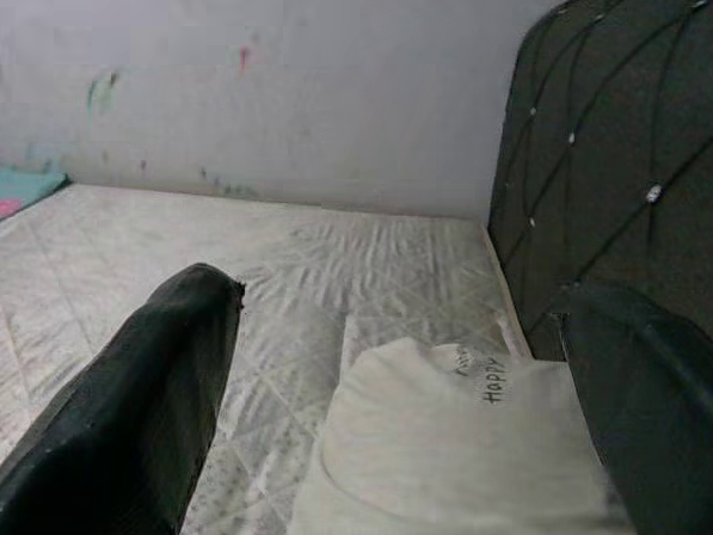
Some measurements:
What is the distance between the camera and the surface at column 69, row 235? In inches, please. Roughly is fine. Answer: Roughly 45 in from the viewpoint.
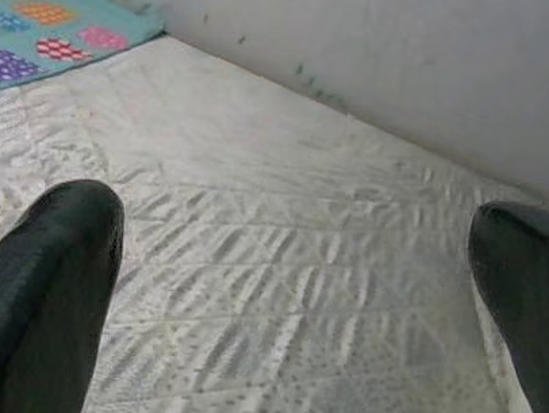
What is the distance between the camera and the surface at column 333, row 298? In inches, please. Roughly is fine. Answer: Roughly 30 in from the viewpoint.
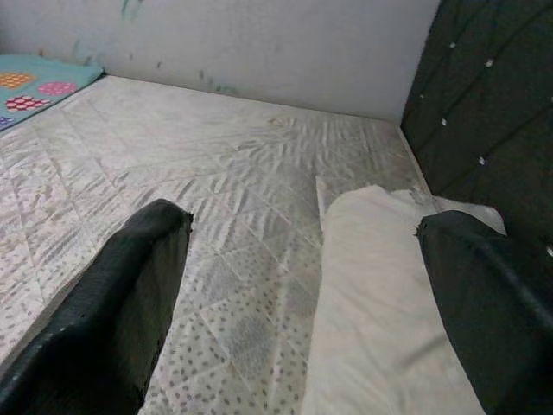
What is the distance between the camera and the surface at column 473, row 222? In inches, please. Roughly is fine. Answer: Roughly 3 in from the viewpoint.
